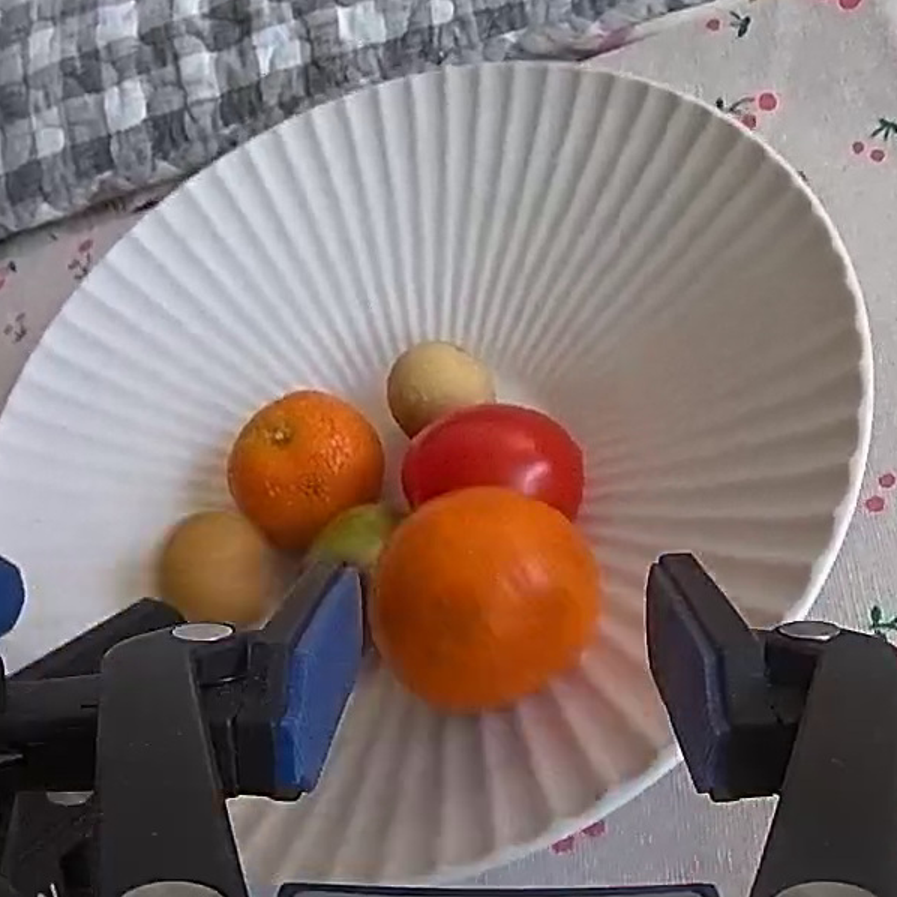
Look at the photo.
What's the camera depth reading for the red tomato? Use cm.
22.9 cm

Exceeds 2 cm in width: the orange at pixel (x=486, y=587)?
Yes

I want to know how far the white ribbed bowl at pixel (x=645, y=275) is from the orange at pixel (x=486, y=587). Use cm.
9.4 cm

